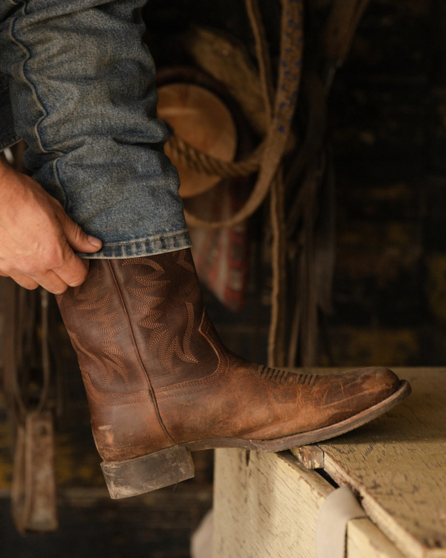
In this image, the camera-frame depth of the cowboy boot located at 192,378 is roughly 78.1 centimetres.
